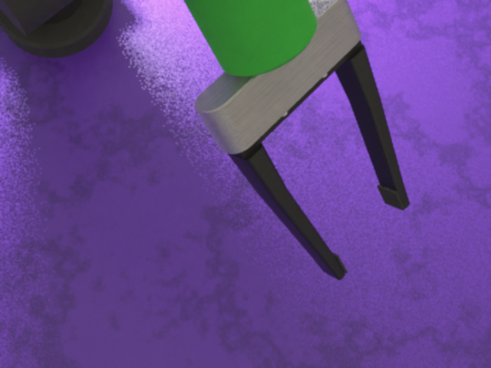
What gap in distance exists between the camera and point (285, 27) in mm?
386

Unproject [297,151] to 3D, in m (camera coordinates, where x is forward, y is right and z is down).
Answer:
(0.898, 0.060, -0.038)

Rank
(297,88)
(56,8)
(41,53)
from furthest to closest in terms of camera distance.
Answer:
(41,53), (56,8), (297,88)

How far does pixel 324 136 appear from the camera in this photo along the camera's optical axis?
2.962 ft

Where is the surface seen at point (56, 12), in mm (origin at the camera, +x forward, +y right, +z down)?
(858, -211, -191)

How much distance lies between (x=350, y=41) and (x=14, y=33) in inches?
22.52

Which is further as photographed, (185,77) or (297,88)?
(185,77)

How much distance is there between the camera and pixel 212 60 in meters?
0.927

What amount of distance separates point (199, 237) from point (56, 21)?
30.2 centimetres

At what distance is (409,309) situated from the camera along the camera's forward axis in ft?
2.796

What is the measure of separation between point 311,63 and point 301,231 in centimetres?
10.2

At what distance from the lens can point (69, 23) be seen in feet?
2.952

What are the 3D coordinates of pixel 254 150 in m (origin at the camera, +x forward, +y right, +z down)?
(0.423, 0.005, -0.018)

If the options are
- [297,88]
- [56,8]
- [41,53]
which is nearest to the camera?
[297,88]

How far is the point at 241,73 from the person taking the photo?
1.320 ft

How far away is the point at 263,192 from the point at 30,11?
0.482 metres

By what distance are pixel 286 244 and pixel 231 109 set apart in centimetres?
48.5

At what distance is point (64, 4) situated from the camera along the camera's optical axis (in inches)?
33.72

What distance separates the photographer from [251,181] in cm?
44.4

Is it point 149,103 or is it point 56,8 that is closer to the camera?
point 56,8

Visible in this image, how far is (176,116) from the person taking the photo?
35.76 inches

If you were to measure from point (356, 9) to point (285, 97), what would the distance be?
1.842 ft

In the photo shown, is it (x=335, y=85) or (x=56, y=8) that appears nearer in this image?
(x=56, y=8)
